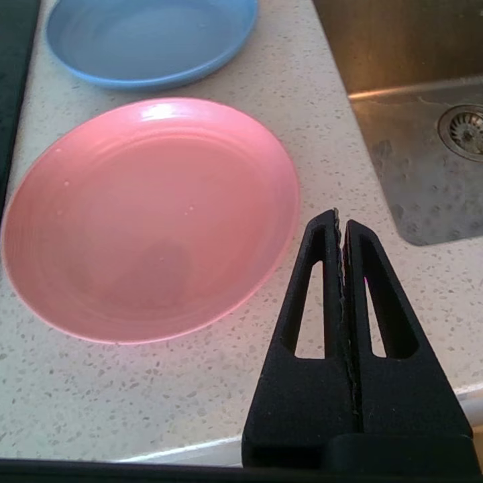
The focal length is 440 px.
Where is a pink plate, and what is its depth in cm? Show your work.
Location: (151, 220)
Opposite edges: (15, 289), (286, 153)
Apparent span = √((286 − 15)² + (289 − 153)²) = 303 px
Actual span ≈ 19.6 cm
Depth = focal length × actual span / apparent span = 440 × 19.6 / 303 = 28.5 cm
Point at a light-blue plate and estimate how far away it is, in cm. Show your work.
Location: (133, 44)
Opposite edges: (49, 45), (243, 45)
Apparent span = 243 − 49 = 194 px
Actual span ≈ 17.3 cm
Depth = focal length × actual span / apparent span = 440 × 17.3 / 194 = 39.2 cm
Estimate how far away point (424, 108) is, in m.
0.71
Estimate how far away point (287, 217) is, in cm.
29.4
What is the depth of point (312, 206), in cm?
32.7
